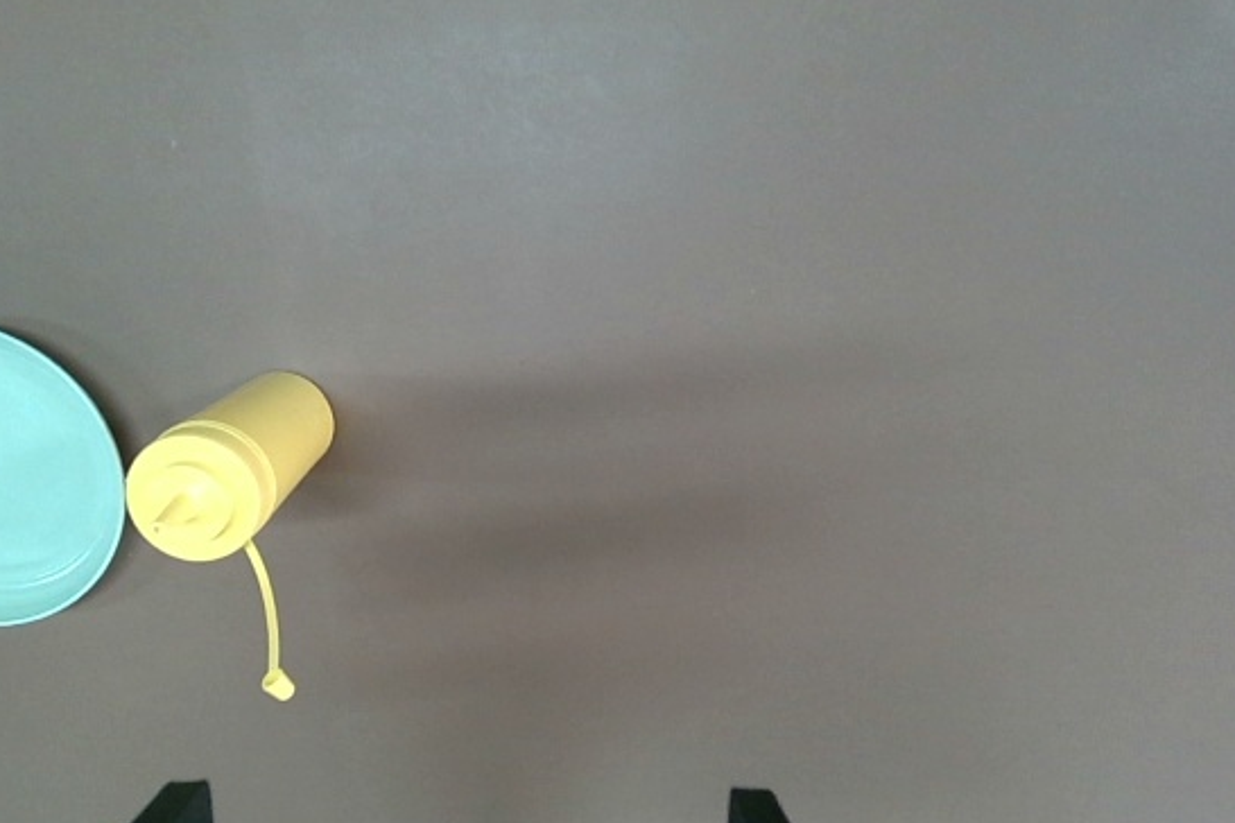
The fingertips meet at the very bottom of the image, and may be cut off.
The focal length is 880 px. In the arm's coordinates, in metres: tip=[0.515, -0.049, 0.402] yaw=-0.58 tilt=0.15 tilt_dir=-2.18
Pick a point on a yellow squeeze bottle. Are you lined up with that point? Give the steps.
Yellow squeeze bottle: at (202, 489)
Spot straight below the gripper: (514, 411)
Offset right in the picture ≈ -0.137 m
Offset up in the picture ≈ -0.003 m
Picture right, in the arm's axes = (cos(yaw), sin(yaw)) = (cos(-0.58), sin(-0.58)) = (0.836, -0.548)
Picture up, in the arm's axes = (-sin(yaw), cos(yaw)) = (0.548, 0.836)
Move = offset right · picture right + offset up · picture up = -0.137 · (0.836, -0.548) + (-0.003) · (0.548, 0.836) = (-0.116, 0.073) m
Target = tip + move = (0.515, -0.049) + (-0.116, 0.073) = (0.399, 0.024) m
Length of the move = √((-0.116)² + 0.073²) = 0.137 m
Lined up (within 0.02 m)? 0.137 ≥ 0.02, so no
